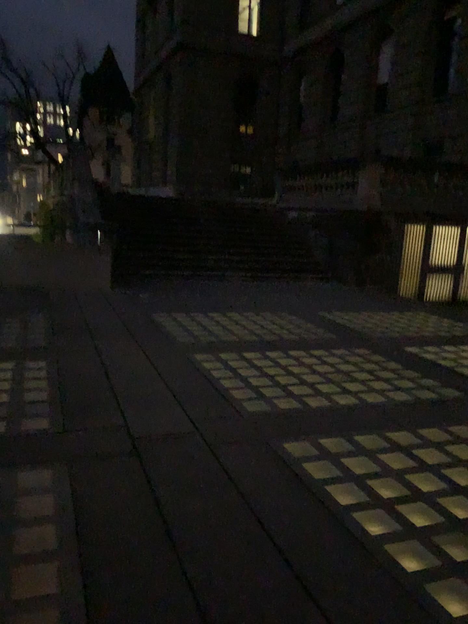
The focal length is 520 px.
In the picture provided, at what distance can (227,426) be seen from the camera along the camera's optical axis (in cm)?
354

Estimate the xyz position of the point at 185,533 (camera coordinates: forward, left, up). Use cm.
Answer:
(233, 22, -103)

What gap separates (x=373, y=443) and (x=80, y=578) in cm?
207

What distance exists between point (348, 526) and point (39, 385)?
267 cm

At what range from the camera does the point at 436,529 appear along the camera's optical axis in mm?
2484

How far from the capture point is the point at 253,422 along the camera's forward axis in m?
3.65

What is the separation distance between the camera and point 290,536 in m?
2.36

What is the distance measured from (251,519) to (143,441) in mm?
1010

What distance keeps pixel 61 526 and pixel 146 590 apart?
0.56m

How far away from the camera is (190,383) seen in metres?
4.37

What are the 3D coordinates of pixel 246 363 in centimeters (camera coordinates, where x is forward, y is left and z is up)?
(493, -13, -55)

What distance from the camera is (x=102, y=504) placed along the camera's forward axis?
2.51 m

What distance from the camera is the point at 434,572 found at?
7.19ft

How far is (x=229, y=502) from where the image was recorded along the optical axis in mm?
2605

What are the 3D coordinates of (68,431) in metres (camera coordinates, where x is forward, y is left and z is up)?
(3.30, 1.05, -0.81)

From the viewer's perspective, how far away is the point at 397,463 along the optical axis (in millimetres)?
3143

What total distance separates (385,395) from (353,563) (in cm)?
226
